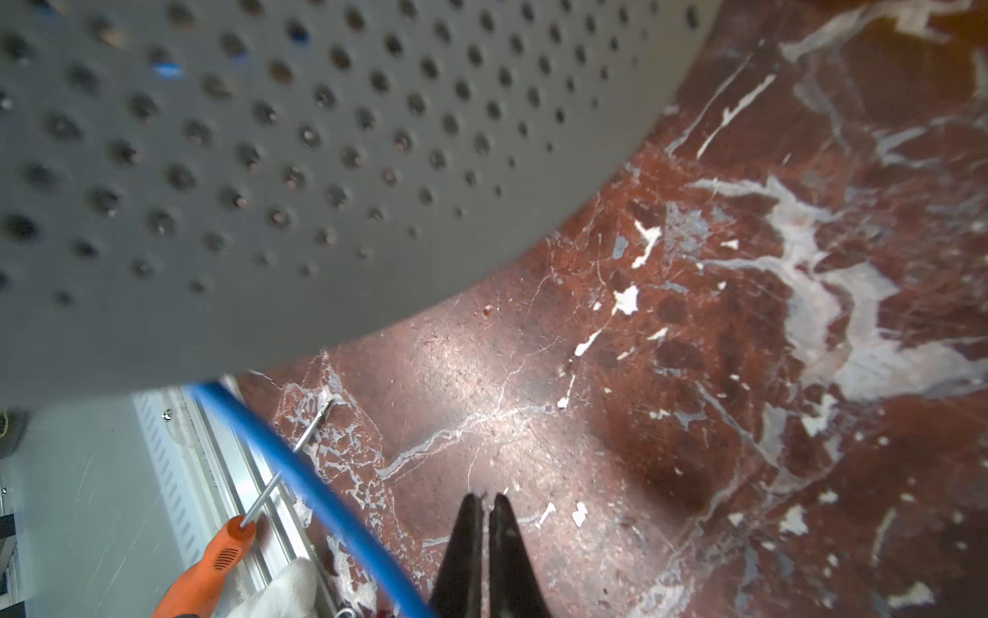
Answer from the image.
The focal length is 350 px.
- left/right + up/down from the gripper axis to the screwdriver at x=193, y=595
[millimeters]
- Move 178 millimeters left and 159 millimeters down.
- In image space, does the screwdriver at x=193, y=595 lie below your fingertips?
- Yes.
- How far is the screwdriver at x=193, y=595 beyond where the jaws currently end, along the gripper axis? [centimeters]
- The screwdriver at x=193, y=595: 5.9 centimeters.
